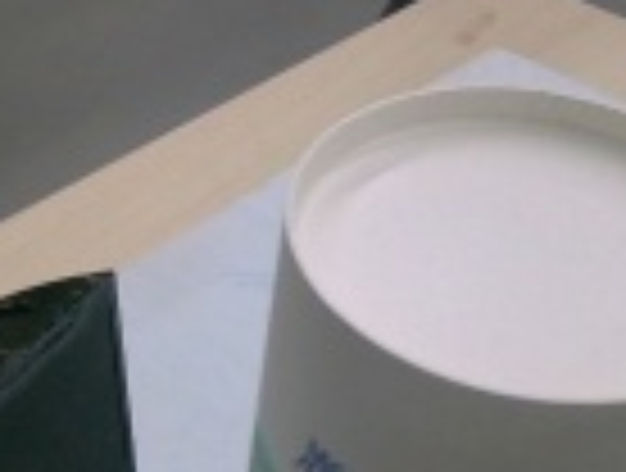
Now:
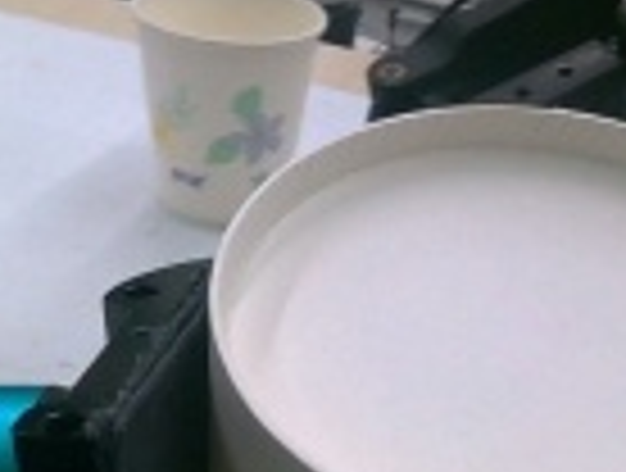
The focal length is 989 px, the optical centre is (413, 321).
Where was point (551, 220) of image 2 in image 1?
moved
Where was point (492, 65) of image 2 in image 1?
out of view
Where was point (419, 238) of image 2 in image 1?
moved
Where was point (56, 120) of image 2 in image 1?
out of view
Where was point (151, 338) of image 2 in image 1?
on the gripper
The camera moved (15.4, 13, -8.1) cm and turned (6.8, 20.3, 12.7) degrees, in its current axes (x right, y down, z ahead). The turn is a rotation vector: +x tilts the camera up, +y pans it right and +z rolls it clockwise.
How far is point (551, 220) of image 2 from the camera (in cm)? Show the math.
Same point in image 1: it moved, so can't triangulate
Estimated depth ≈ 9.0 cm
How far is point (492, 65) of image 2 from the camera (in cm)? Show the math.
Same point in image 1: out of view, so can't triangulate
Estimated depth ≈ 19.4 cm
